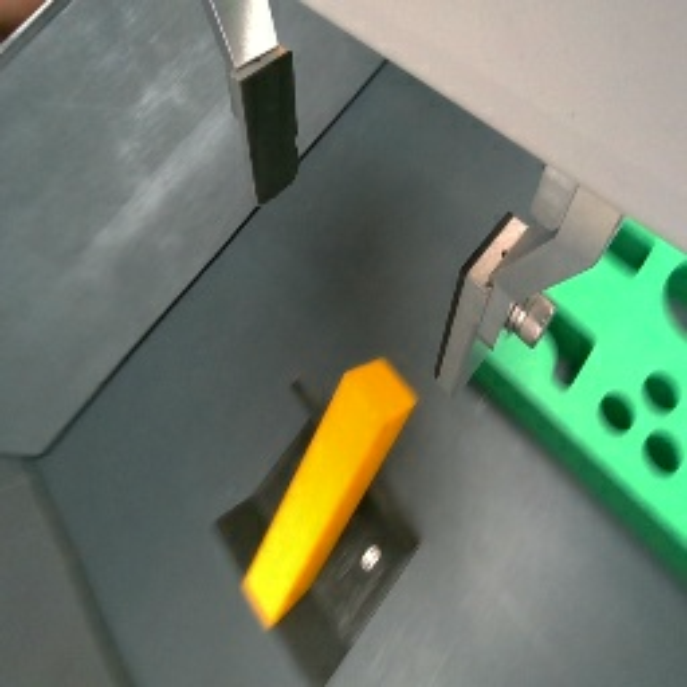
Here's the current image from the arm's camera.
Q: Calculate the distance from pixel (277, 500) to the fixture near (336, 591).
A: 7 cm
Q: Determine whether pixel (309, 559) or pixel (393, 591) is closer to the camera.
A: pixel (309, 559)
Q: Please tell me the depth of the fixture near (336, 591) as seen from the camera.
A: 32 cm
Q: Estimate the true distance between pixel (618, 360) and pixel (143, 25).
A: 45 cm
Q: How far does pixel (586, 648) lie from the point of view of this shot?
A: 29 cm
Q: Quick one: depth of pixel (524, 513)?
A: 32 cm
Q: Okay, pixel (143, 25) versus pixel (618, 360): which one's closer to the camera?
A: pixel (618, 360)
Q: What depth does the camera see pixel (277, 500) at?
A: 35 cm
